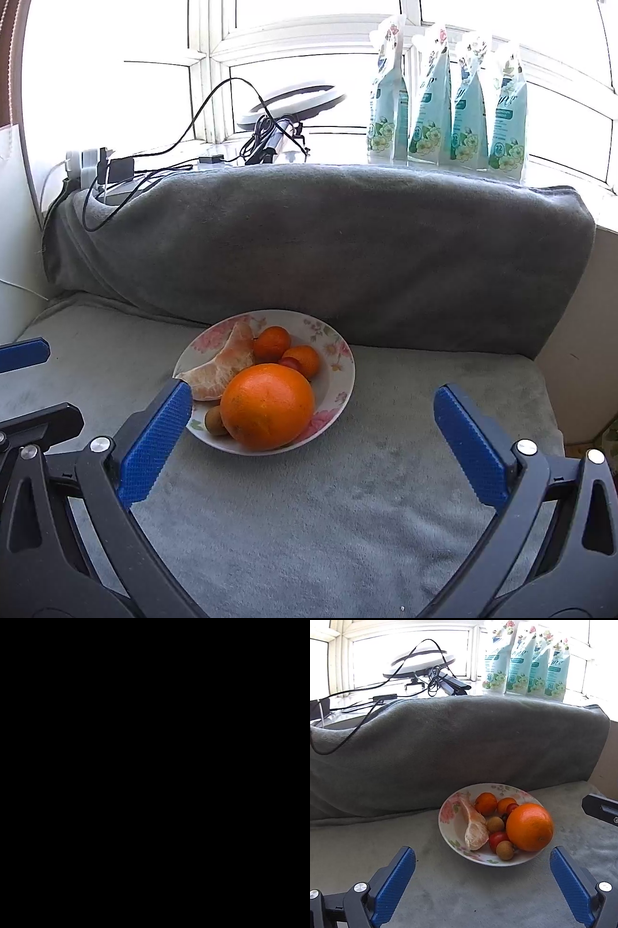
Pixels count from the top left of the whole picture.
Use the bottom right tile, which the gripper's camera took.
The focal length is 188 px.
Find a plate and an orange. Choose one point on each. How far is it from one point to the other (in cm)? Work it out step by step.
Plate: pixel (446, 814), depth: about 29.6 cm
Orange: pixel (530, 827), depth: about 21.8 cm
Offset across the image: about 11.6 cm
Depth offset = 29.6 - 21.8 = 7.8 cm
Total distance = sqrt(offset across the image^2 + depth offset^2) = sqrt(11.6^2 + 7.8^2) = 14.0 cm
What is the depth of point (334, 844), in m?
0.25
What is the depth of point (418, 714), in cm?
22.9
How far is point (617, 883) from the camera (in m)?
0.22
